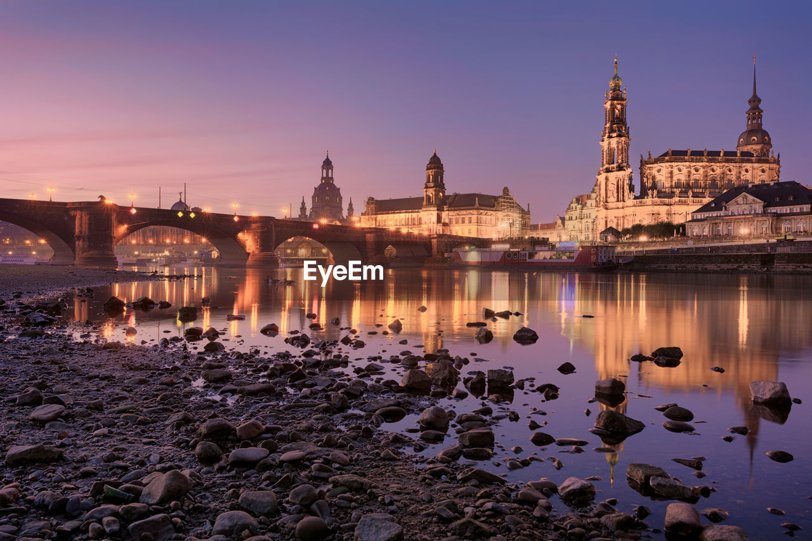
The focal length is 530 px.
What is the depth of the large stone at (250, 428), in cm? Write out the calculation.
Edge pixels: (237, 436), (262, 424)
True span ≈ 37.5 cm
Span in pixels = √((262 − 237)² + (436 − 424)²) = 28 px
Distance from the camera = focal length × true span / span in pixels = 530 × 37.5 / 28 = 709.8 cm
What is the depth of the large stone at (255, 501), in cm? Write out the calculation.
Edge pixels: (238, 502), (276, 502)
True span ≈ 38.2 cm
Span in pixels = 276 − 238 = 38 px
Distance from the camera = focal length × true span / span in pixels = 530 × 38.2 / 38 = 532.8 cm
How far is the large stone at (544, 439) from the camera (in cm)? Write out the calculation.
Edge pixels: (530, 436), (554, 442)
True span ≈ 34.6 cm
Span in pixels = √((554 − 530)² + (442 − 436)²) = 25 px
Distance from the camera = focal length × true span / span in pixels = 530 × 34.6 / 25 = 733.5 cm
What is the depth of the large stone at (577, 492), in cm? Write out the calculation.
Edge pixels: (557, 491), (596, 491)
True span ≈ 41.4 cm
Span in pixels = 596 − 557 = 39 px
Distance from the camera = focal length × true span / span in pixels = 530 × 41.4 / 39 = 562.6 cm
